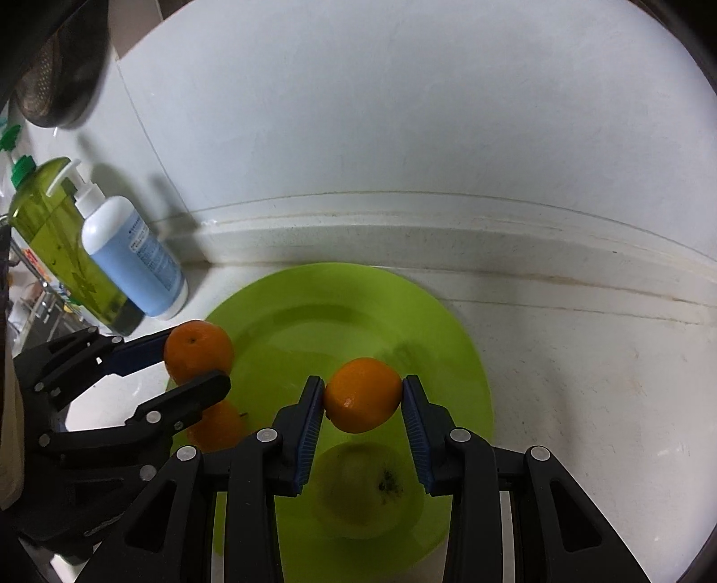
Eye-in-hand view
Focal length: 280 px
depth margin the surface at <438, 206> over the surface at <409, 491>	7.8 cm.
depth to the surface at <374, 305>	19.0 cm.
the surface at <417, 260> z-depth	21.6 cm.
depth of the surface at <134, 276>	18.0 cm.
